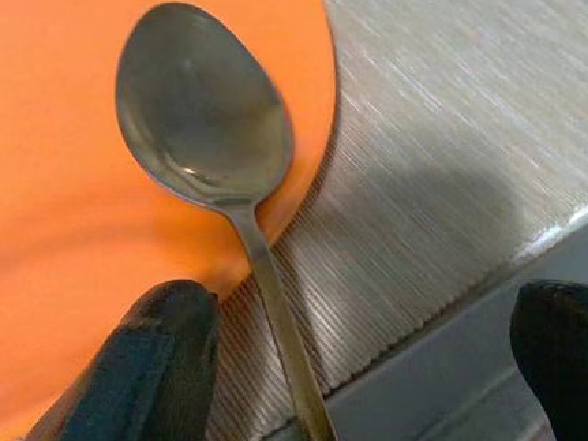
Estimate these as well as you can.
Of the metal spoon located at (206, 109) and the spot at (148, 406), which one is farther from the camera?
the metal spoon located at (206, 109)

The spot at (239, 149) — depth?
13.9 centimeters

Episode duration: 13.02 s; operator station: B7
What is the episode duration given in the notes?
The episode duration is 13.02 s.

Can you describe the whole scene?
A shiny spoon rests with its head over a bright orange object with a curved edge, and its handle extends over a ribbed, greyish surface. A grey strip runs along the lower right. Two dark gripper fingers reach in from the lower left and the right.

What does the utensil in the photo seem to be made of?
It seems to be made of metal.

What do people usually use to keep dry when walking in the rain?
People usually use an umbrella or a raincoat.

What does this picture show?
It shows a metal spoon lying partly on a smooth orange object, with dark gripper fingers at the edges of the view.

